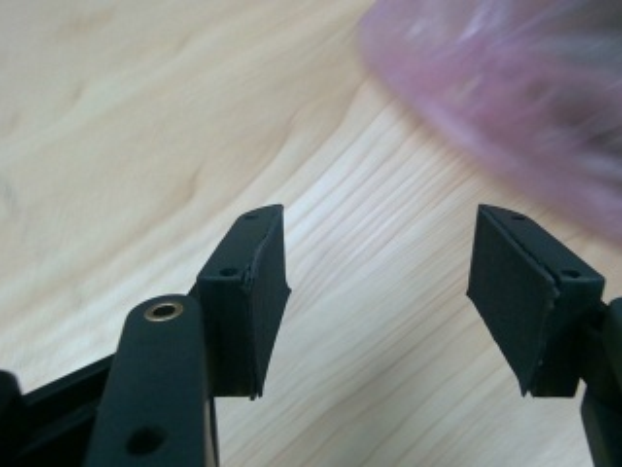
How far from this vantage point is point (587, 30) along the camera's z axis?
22.6 cm

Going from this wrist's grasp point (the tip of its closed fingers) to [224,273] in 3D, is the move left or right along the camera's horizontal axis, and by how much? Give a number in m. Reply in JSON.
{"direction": "left", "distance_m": 0.036}

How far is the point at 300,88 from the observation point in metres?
0.217

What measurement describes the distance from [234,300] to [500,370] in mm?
95

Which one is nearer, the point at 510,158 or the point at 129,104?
the point at 510,158

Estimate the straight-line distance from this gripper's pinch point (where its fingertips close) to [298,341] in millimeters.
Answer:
48

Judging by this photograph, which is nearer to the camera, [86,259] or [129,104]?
[86,259]

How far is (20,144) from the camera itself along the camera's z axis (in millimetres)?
209

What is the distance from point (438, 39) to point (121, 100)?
173 millimetres

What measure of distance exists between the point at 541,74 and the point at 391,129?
88mm

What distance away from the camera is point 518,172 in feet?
0.567

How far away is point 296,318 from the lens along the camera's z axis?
0.146 meters

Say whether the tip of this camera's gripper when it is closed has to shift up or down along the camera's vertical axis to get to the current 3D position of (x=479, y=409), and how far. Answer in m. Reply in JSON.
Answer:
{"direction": "down", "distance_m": 0.047}

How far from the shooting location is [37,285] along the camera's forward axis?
164mm

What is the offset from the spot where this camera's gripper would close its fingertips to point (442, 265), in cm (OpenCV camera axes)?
(2.9, 0.5, 4.0)

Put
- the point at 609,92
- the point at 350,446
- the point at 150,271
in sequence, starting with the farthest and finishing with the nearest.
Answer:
1. the point at 609,92
2. the point at 150,271
3. the point at 350,446

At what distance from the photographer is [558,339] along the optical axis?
0.070 metres

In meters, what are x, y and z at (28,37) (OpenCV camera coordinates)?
(-0.168, -0.117, 0.264)

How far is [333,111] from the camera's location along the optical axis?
0.204m

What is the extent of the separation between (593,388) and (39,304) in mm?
172

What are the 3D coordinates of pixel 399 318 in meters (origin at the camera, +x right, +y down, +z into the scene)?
(0.030, 0.029, 0.142)

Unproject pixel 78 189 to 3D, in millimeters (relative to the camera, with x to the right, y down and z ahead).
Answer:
(-100, -19, 190)

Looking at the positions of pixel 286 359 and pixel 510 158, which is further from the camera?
pixel 510 158

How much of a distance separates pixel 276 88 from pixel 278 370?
144 millimetres

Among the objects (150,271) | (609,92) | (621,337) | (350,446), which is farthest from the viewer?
(609,92)

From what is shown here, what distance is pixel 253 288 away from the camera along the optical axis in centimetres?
8.0

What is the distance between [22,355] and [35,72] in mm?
169
